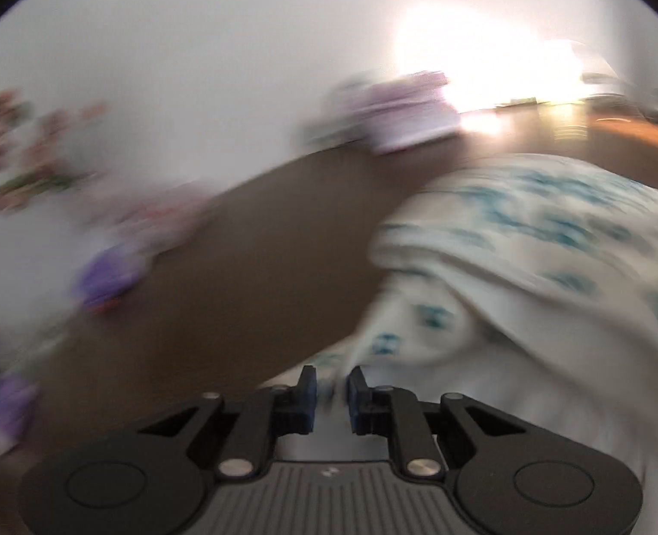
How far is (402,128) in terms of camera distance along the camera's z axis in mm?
472

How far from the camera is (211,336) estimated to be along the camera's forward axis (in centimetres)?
29.2

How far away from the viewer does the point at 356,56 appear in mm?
564

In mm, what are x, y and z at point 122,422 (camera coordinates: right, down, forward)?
(-201, 143, 234)

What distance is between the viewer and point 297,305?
0.28 metres

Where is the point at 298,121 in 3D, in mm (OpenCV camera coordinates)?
(-67, -318, 646)

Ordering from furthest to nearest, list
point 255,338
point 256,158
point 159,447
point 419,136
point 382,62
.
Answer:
point 256,158
point 382,62
point 419,136
point 255,338
point 159,447

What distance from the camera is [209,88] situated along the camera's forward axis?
1.928ft

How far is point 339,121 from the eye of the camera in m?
0.65

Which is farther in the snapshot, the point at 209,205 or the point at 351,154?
the point at 209,205

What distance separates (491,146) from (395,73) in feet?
0.96

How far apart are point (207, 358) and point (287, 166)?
1.748 feet

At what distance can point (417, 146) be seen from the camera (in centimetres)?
51.9

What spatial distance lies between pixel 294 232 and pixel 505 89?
0.60 metres

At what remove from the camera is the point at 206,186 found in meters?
0.71

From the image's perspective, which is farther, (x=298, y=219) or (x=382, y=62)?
(x=382, y=62)

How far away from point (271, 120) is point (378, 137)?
0.28 meters

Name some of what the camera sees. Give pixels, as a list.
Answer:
- floral garment [524,229]
